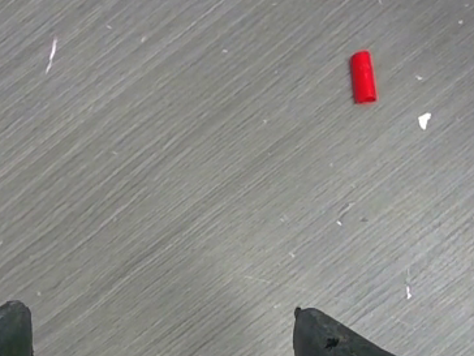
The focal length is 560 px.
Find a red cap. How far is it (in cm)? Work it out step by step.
Position in the image: (362, 76)
Endpoints: (360, 51), (365, 103)
Apparent size = sqrt((365 - 360)^2 + (103 - 51)^2) = 52 px
Actual size ≈ 3.2 cm
Distance from the camera = focal length * actual size / apparent size = 560 * 3.2 / 52 = 34.5 cm
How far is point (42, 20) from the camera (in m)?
0.374
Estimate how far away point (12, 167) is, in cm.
36.4
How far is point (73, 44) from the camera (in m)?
0.370
